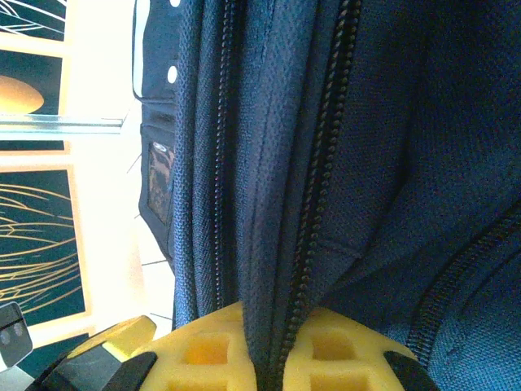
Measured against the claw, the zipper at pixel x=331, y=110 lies right.
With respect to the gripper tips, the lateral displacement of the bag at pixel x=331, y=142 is 0.011 meters to the right.
